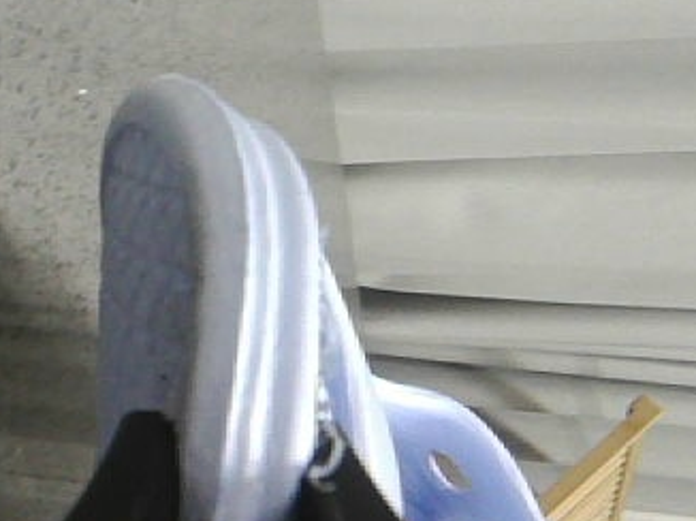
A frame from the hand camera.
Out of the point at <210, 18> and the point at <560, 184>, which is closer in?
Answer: the point at <210, 18>
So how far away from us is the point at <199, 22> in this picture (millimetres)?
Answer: 437 mm
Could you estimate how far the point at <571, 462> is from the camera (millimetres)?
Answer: 1286 mm
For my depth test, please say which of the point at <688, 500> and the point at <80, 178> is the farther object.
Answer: the point at <688, 500>
